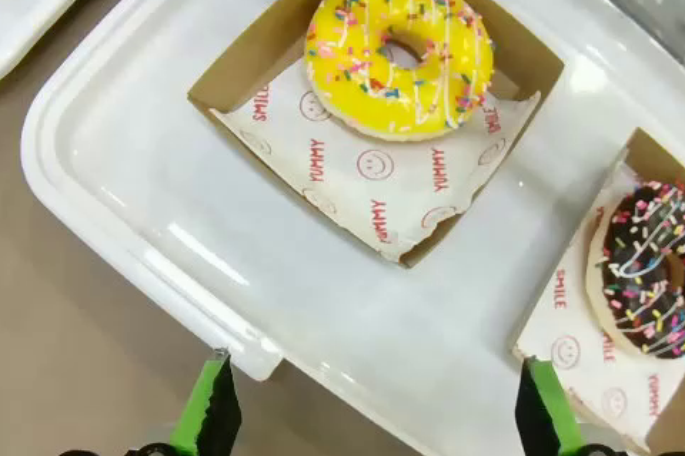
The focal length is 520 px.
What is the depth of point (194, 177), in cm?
24.6
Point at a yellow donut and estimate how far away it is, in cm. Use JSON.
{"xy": [391, 103], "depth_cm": 23.0}
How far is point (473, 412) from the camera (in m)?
0.242
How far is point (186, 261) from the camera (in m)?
0.237
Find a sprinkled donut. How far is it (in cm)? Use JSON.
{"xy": [658, 261], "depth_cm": 22.6}
